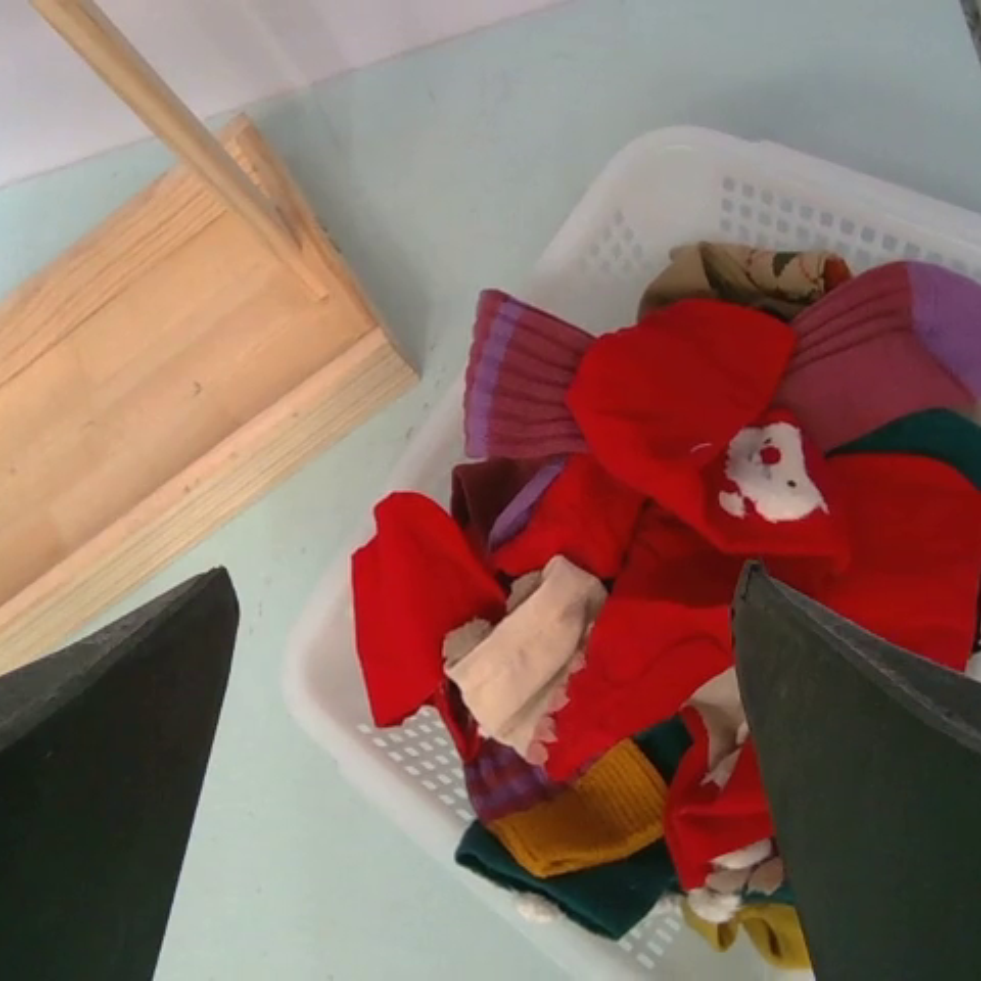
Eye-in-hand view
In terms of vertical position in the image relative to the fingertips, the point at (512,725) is further down.
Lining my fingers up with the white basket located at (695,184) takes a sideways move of 0.106 metres to the right.
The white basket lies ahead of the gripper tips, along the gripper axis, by 0.318 metres.
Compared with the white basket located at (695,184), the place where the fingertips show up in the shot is lower.
